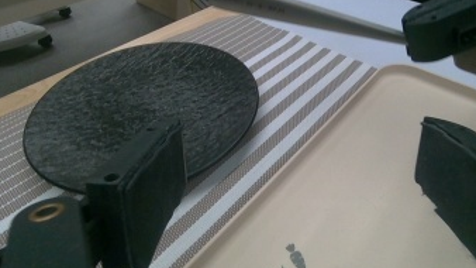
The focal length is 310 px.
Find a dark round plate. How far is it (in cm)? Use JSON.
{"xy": [162, 81], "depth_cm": 33.1}
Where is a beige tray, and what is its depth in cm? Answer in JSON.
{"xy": [342, 205], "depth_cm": 23.1}
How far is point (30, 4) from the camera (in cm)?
111.8
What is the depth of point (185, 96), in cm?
31.3
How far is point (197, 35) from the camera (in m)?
0.420
